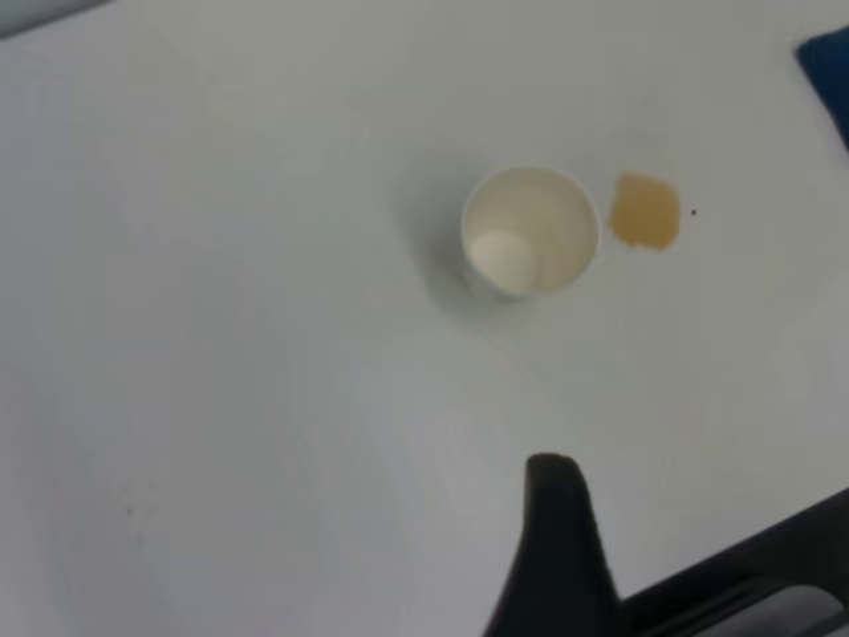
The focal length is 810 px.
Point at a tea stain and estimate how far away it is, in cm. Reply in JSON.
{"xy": [646, 206], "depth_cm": 65.1}
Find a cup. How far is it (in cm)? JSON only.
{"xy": [532, 222], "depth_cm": 61.1}
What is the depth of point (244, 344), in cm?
60.5
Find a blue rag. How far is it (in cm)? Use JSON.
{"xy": [824, 56], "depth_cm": 68.6}
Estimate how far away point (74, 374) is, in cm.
59.0
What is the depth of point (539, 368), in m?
0.621
